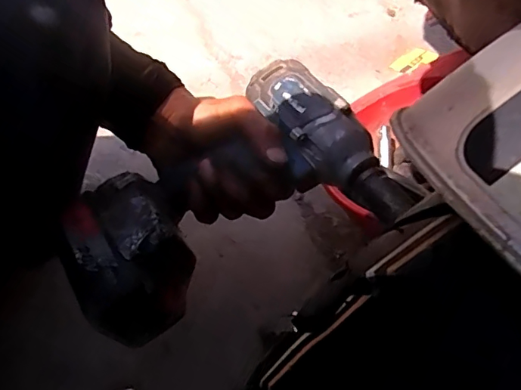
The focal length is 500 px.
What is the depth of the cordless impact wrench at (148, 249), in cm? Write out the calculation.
Edge pixels: (82, 314), (360, 122)
Physical size across the view ≈ 25.9 cm
Size in pixels = √((360 − 82)² + (314 − 122)²) = 338 px
Distance = focal length × physical size ÷ size in pixels = 500 × 25.9 ÷ 338 = 38.3 cm
